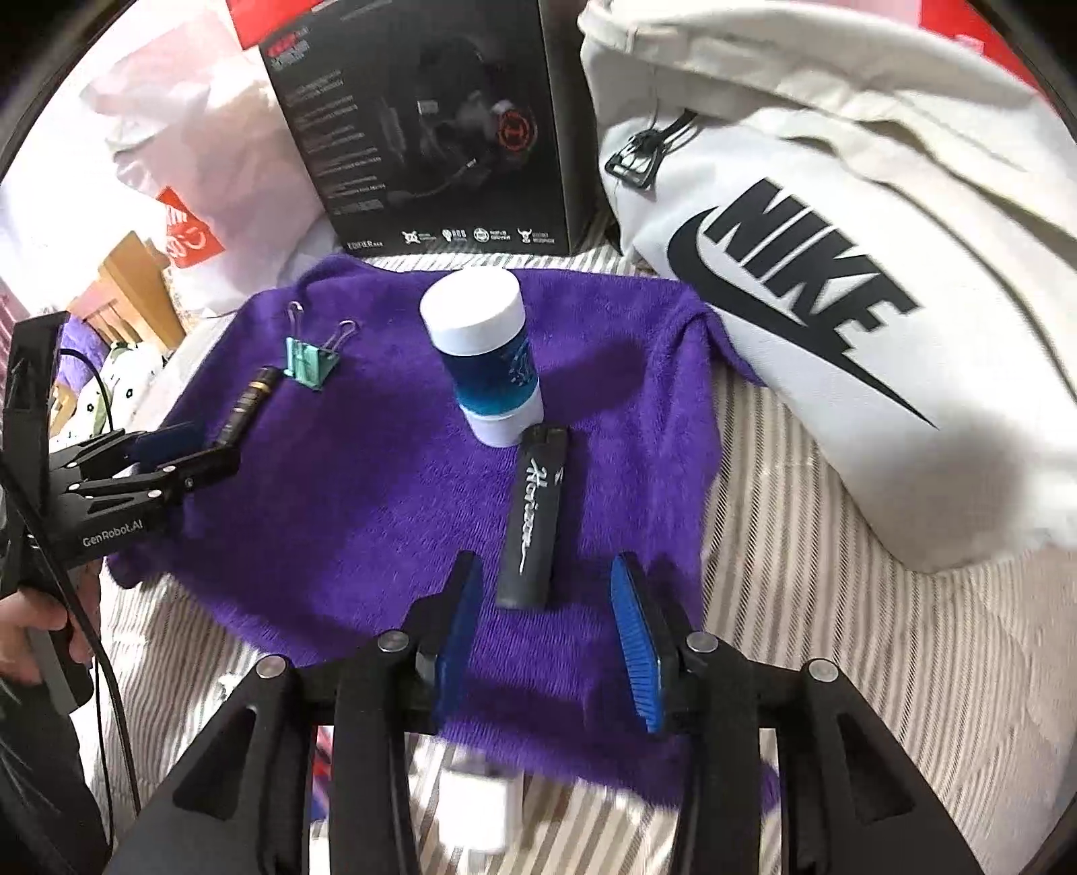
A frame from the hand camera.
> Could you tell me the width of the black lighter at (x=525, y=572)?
around 1.8 cm
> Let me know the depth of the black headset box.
around 18.8 cm
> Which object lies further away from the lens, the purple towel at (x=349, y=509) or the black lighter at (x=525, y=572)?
the purple towel
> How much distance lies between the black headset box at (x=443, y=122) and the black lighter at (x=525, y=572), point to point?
around 25.8 cm
